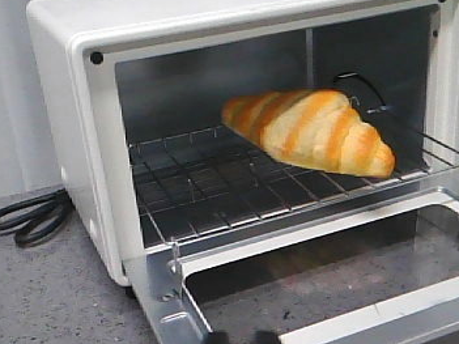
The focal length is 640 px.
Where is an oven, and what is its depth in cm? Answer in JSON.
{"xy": [379, 279], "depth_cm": 48.5}
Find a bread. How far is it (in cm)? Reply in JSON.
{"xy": [305, 128], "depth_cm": 47.4}
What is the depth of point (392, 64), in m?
0.57
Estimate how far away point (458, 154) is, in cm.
54.0
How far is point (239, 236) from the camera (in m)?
0.48
